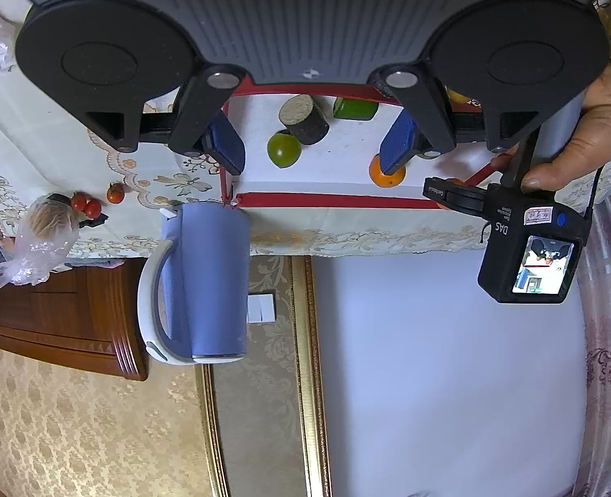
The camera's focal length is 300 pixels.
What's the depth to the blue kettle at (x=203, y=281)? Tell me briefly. Close to 0.401 m.
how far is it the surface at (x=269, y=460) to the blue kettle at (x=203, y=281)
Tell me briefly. Best guess: 0.781 m.
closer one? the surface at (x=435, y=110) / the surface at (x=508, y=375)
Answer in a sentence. Pretty sure it's the surface at (x=435, y=110).
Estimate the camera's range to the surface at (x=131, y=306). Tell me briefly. About 0.923 m from the camera.
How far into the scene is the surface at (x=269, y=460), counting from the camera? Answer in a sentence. I'd say 0.823 m.
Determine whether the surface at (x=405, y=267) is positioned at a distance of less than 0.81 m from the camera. no
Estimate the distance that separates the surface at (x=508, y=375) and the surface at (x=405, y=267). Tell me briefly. Just about 0.632 m.
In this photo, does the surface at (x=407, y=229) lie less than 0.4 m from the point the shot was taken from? no
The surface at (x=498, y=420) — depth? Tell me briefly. Estimated at 0.880 m.
